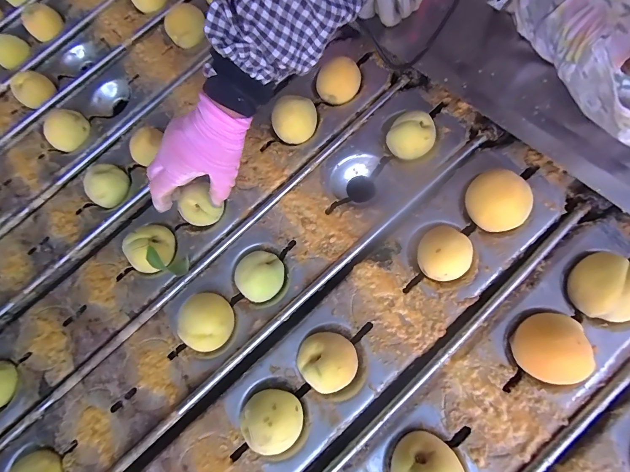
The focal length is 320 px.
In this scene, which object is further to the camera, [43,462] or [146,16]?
[146,16]

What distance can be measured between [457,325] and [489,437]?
114mm

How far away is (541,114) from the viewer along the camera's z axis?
40.3 centimetres

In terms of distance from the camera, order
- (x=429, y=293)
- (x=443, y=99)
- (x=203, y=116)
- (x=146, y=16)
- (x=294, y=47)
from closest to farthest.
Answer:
(x=294, y=47), (x=203, y=116), (x=429, y=293), (x=443, y=99), (x=146, y=16)

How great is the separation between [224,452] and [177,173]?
1.065 feet

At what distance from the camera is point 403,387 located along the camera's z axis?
358 millimetres

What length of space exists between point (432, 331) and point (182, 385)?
0.312 metres

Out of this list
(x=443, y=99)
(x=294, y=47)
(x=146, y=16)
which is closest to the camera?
(x=294, y=47)

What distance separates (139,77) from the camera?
55.5cm

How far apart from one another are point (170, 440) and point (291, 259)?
0.843ft

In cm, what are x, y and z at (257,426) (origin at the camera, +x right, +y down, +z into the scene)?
(-6.1, 20.1, 33.7)

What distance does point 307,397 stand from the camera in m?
0.376

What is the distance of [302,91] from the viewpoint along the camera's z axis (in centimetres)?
48.2

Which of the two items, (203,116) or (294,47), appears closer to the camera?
(294,47)

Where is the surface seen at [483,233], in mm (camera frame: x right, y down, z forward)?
(208, -3, 393)

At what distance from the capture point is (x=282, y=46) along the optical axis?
0.306 meters

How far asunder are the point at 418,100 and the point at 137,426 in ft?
1.848

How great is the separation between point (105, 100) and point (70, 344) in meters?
0.418

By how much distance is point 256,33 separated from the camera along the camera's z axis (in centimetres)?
29.6

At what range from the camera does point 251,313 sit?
1.358 feet

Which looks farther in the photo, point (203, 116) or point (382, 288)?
point (382, 288)

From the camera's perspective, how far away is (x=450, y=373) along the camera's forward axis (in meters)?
0.354

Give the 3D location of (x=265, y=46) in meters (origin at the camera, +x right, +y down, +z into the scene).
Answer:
(-0.047, -0.180, 0.301)
